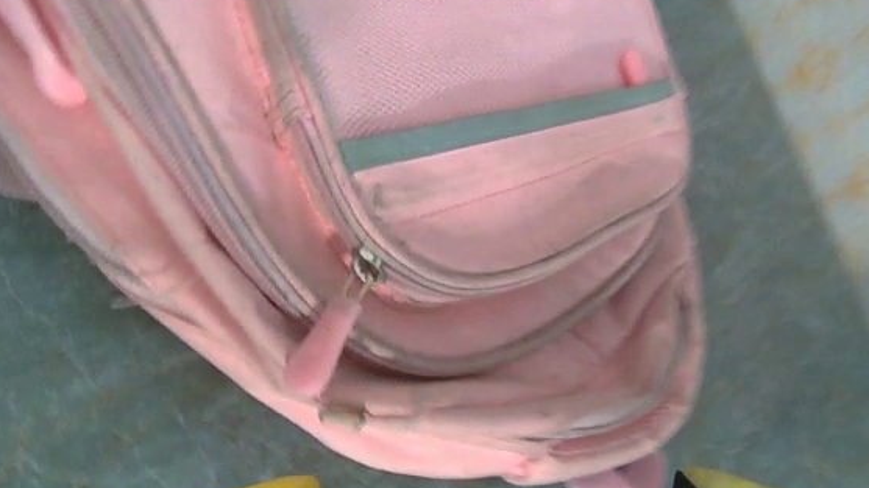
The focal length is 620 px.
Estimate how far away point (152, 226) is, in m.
0.186
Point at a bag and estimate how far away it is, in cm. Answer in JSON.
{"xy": [367, 142], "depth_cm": 17.9}
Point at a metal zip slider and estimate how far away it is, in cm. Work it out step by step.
Position in the image: (312, 365)
Edges: (297, 392), (372, 254)
Apparent size = √((372 - 297)² + (392 - 254)²) = 157 px
Actual size ≈ 4.4 cm
Depth = focal length · actual size / apparent size = 620 · 4.4 / 157 = 17.4 cm
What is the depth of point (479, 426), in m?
0.203
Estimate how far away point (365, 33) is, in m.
0.186
